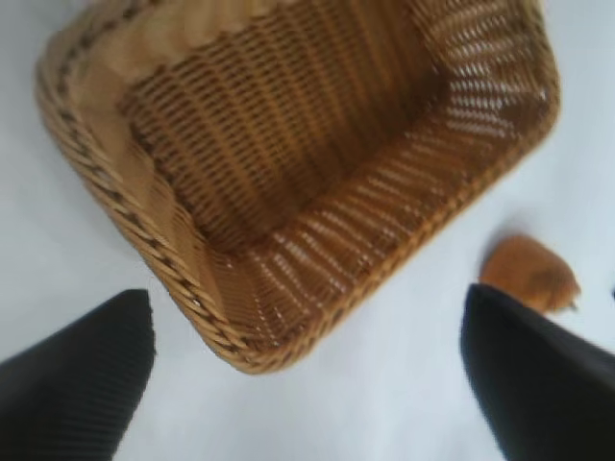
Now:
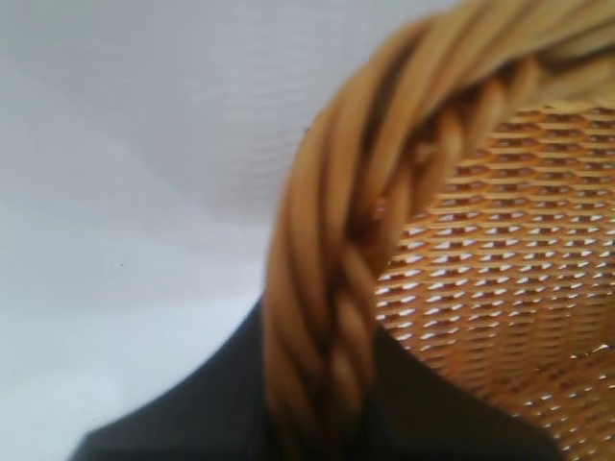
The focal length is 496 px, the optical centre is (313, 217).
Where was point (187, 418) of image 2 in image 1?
on the gripper
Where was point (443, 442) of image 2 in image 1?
on the gripper
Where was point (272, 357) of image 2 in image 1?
on the gripper
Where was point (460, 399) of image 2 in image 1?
on the gripper
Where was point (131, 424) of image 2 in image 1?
on the gripper
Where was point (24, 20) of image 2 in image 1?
out of view
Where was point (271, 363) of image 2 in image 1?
on the gripper
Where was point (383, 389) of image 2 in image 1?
on the gripper
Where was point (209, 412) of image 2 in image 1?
on the gripper
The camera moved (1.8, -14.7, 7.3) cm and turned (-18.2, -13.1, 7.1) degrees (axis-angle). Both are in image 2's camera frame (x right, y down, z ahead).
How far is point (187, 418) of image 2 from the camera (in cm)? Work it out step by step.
Match in image 1: it moves with the camera, so can't triangulate
Depth by eye ~ 6.3 cm
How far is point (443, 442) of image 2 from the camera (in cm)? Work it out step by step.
Match in image 1: it moves with the camera, so can't triangulate
Depth by eye ~ 5.5 cm
